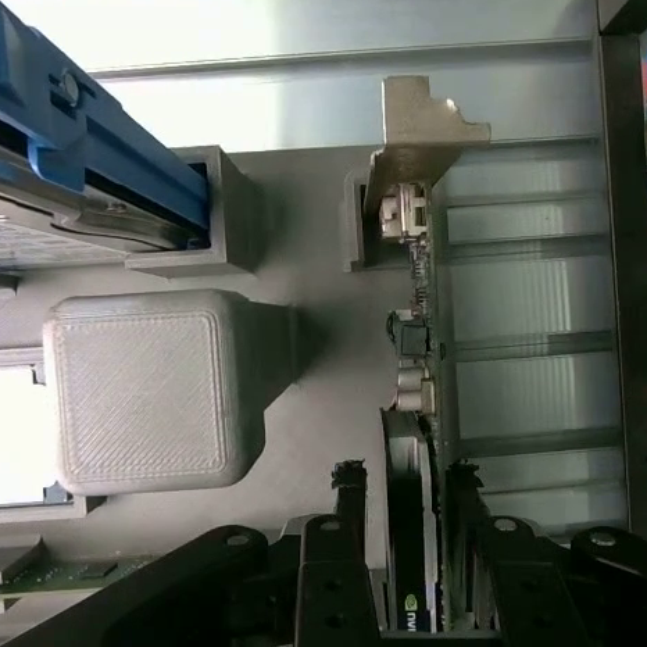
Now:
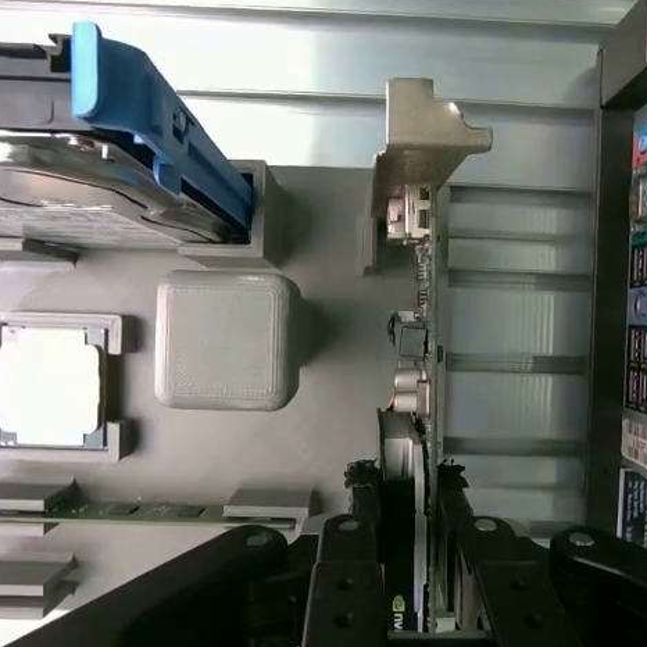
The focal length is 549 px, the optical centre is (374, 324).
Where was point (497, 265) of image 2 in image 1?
[496, 235]
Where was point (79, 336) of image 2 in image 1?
[27, 375]
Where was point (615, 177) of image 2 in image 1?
[624, 116]
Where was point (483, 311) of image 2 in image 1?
[488, 290]
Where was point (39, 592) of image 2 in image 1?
out of view
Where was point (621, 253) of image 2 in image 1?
[640, 205]
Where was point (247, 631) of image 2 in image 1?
on the gripper
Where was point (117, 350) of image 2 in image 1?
hidden
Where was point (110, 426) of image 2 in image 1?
hidden
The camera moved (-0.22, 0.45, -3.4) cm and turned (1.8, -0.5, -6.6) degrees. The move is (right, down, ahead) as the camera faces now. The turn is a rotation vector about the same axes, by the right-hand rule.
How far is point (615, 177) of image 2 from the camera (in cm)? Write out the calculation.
In image 1: (624, 116)
Lens distortion: small
With the camera's turn undone = (624, 116) rotated by (-1.8, 0.5, 6.6) degrees = (648, 165)
Shift in x = 648 - 615 = 33 px
Pixels from centre = 648 - 374 = 274 px
Depth = (focal length * move right - pixels from centre * move ahead) / shift = (549 * (-0.22) - 274 * (-3.4)) / 33 = (-120.78 - (-931.6)) / 33 = 810.82 / 33 = 24.6 cm
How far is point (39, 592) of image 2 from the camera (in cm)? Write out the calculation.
In image 1: out of view, so can't triangulate
Depth: about 22.6 cm
